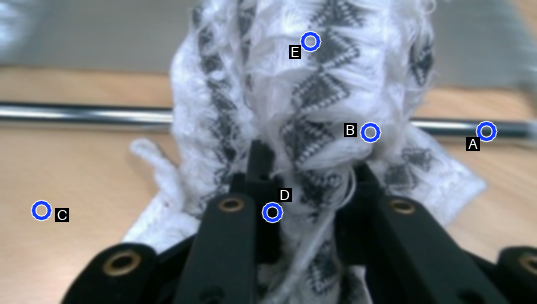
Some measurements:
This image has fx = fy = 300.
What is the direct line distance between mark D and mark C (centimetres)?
I'd say 8.6 centimeters.
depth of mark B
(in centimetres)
It's 7.0 centimeters away.
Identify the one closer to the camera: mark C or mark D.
Mark D is closest.
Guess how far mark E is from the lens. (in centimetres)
It's about 7.0 centimeters away.
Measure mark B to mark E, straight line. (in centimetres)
It's about 2.5 centimeters.
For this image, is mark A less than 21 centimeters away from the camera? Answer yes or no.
Yes.
